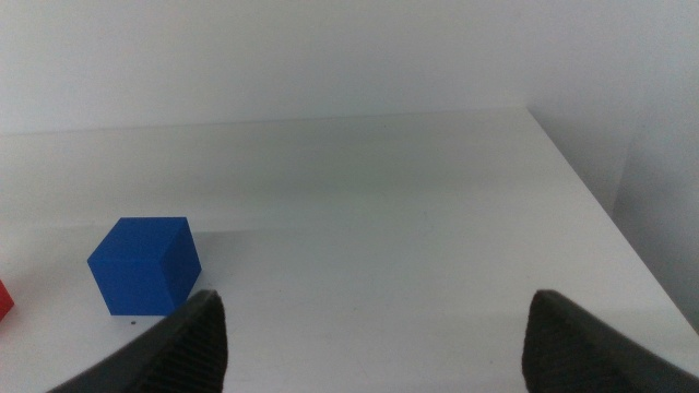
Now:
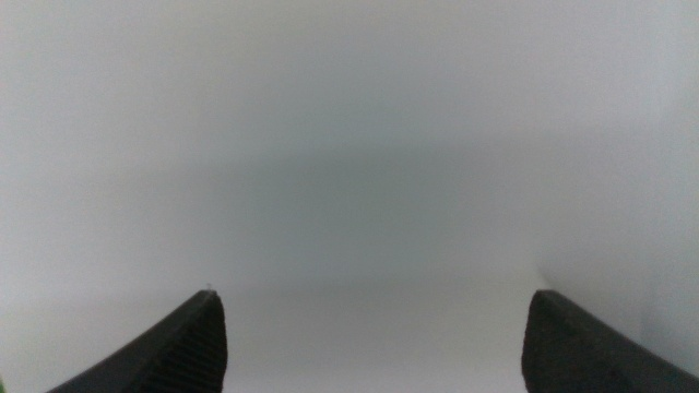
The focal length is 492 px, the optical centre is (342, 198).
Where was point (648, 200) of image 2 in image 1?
[656, 31]
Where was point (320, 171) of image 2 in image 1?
out of view
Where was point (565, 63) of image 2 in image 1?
out of view
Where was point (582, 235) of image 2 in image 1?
[581, 70]
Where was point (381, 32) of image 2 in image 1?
out of view
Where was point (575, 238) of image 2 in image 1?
[573, 73]
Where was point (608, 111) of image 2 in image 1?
out of view
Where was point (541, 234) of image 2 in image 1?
[538, 68]
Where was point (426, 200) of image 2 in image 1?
[418, 27]
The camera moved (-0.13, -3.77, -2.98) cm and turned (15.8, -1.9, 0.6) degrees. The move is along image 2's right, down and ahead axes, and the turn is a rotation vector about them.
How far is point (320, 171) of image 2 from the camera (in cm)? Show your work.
Match in image 1: out of view, so can't triangulate
Estimated depth ≈ 62.3 cm
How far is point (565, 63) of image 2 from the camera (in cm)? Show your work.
Match in image 1: out of view, so can't triangulate
Estimated depth ≈ 58.0 cm
